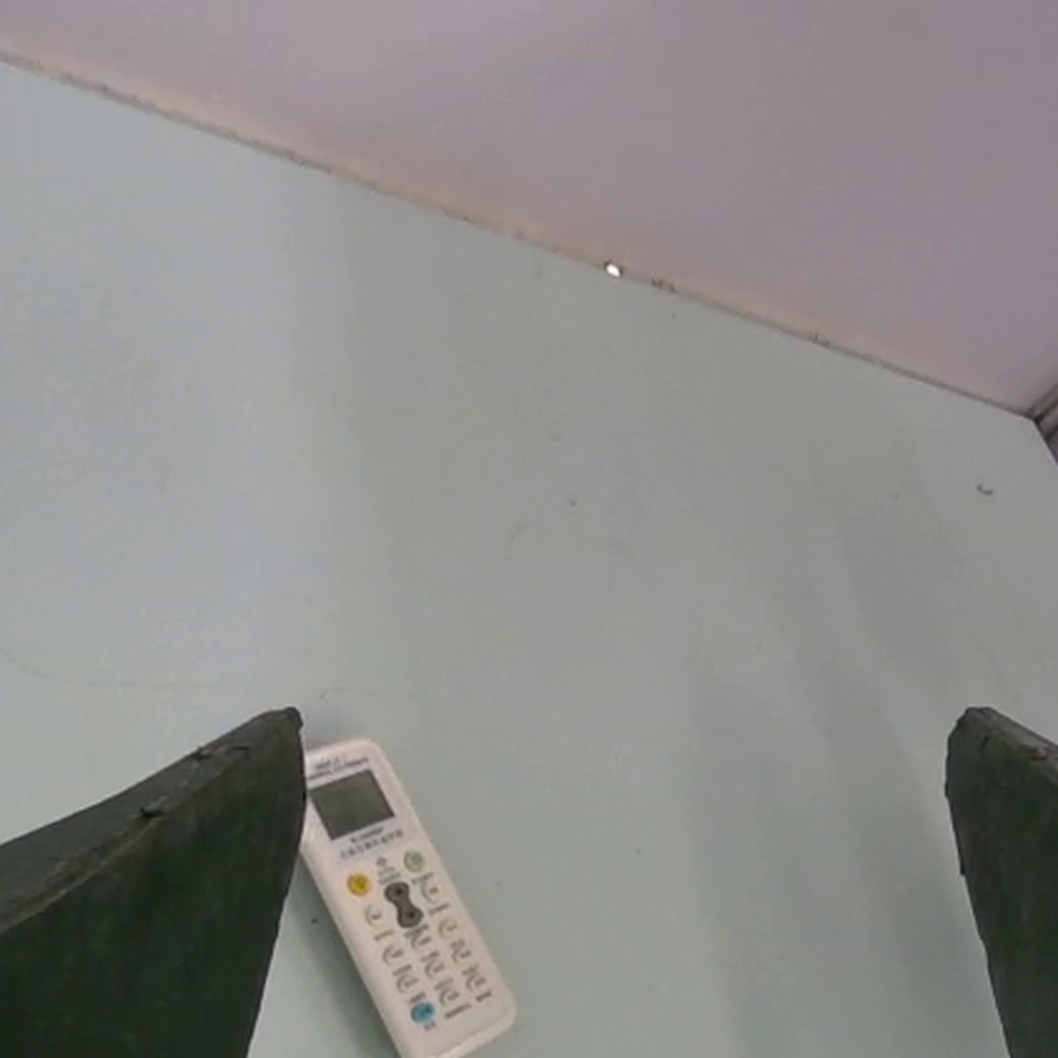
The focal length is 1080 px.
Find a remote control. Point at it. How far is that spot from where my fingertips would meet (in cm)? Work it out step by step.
Where the fingertips would meet: pixel (628, 741), depth ≈ 14.9 cm
Remote control: pixel (442, 1001), depth ≈ 40.2 cm
Ahead = object depth − fingertip depth = 40.2 − 14.9 = 25.3 cm
Right of the fingertips ≈ -7.2 cm
Down from the fingertips ≈ 13.0 cm
Total distance = √(ahead² + right² + down²) = √(25.3² + (-7.2)² + 13.0²) = 29.3 cm
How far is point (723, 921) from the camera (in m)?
0.514
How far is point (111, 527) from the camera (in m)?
0.466
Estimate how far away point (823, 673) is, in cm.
66.3
